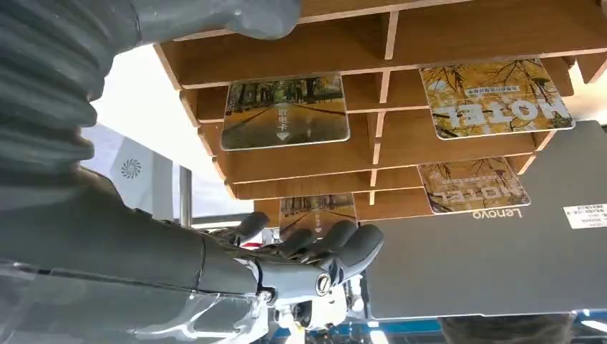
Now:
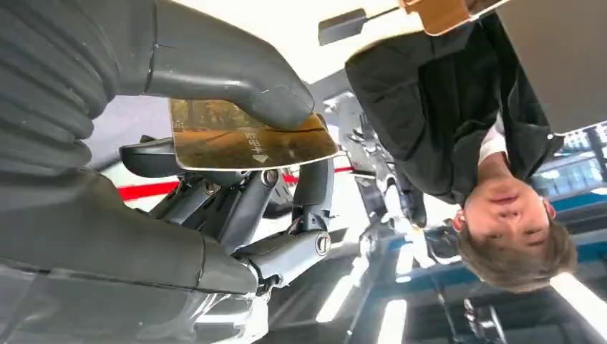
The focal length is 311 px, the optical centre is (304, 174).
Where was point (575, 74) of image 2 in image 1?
[395, 270]
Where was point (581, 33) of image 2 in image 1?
[405, 239]
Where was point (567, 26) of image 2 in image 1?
[398, 229]
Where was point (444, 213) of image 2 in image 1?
[328, 317]
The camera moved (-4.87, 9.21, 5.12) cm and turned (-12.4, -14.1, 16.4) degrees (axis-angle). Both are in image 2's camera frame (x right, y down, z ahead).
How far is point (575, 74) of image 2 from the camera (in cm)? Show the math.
Same point in image 1: (395, 270)
Lens distortion: small
Corrected for the turn = (395, 270) rotated by (12.4, 14.1, -16.4) degrees = (497, 164)
Parallax in y = 164 - 74 = 90 px
Pixels from centre = 164 - 174 = -10 px
Depth = (focal length * move down - pixels from centre * move ahead) / parallax = (311 * 9.21 - (-10) * 5.12) / 90 = (2864.31 - (-51.2)) / 90 = 2915.51 / 90 = 32.4 cm
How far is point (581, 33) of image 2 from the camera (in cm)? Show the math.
Same point in image 1: (405, 239)
Lens distortion: small
Corrected for the turn = (405, 239) rotated by (12.4, 14.1, -16.4) degrees = (503, 129)
Parallax in y = 129 - 33 = 96 px
Pixels from centre = 129 - 174 = -45 px
Depth = (focal length * move down - pixels from centre * move ahead) / parallax = (311 * 9.21 - (-45) * 5.12) / 96 = (2864.31 - (-230.4)) / 96 = 3094.71 / 96 = 32.2 cm
